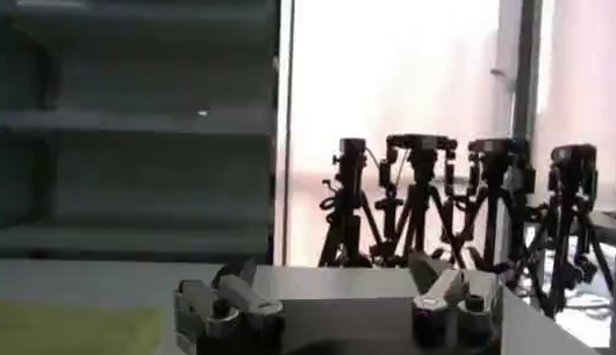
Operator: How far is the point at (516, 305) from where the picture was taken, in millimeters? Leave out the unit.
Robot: 556
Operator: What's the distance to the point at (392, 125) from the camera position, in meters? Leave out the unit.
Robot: 1.705
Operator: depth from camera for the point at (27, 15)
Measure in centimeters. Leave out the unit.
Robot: 122.3
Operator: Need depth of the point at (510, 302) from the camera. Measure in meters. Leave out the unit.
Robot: 0.573
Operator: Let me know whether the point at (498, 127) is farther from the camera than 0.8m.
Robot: yes
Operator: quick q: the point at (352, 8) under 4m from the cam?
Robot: yes
